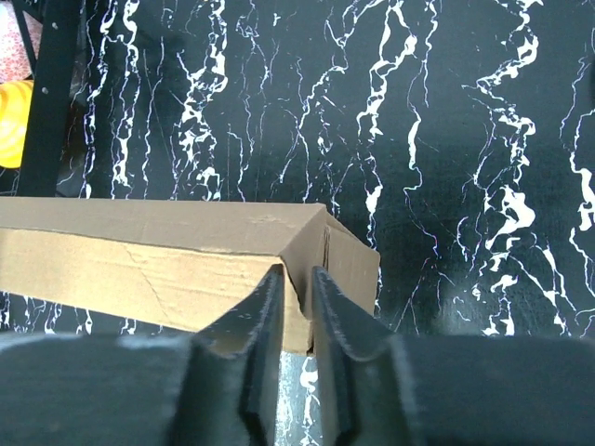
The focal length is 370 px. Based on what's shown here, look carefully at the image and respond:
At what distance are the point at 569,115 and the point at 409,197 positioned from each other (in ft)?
0.49

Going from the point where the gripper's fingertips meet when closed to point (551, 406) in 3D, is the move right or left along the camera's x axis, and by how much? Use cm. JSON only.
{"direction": "right", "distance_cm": 2.2}

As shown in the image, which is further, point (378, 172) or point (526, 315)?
point (378, 172)

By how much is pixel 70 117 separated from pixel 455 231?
51.7 cm

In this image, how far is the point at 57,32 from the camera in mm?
476

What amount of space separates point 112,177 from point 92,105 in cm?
11.5

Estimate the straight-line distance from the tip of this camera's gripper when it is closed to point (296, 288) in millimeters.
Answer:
9

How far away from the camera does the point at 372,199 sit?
35.6 cm

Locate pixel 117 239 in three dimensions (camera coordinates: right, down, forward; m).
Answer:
(-0.094, 0.006, 0.186)

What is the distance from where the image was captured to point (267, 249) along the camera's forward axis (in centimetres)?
15.0

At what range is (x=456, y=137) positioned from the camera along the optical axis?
0.34m

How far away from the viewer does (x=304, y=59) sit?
0.40 m

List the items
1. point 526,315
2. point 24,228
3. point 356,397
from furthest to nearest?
point 526,315, point 24,228, point 356,397

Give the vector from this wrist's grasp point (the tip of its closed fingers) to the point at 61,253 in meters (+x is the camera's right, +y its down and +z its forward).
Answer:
(-0.138, -0.004, 0.061)

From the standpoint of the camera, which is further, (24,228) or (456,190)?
(456,190)

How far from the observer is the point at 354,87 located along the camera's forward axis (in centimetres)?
37.7

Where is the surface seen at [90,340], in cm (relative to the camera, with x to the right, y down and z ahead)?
(-2.0, 1.1, 3.4)

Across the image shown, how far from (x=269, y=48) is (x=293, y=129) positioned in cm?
10.6

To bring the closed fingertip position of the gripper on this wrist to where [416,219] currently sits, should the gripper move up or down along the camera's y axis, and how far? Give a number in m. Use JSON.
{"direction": "up", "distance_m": 0.026}

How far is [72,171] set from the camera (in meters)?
0.49

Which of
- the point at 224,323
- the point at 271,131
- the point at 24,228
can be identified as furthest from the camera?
the point at 271,131

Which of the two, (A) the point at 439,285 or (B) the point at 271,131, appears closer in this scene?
(A) the point at 439,285

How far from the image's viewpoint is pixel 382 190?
0.35 meters

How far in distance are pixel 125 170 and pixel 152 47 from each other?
0.544ft

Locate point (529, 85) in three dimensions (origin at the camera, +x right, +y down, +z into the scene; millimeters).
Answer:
(206, -128, 325)

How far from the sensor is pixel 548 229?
306 mm

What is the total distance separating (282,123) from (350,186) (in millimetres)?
106
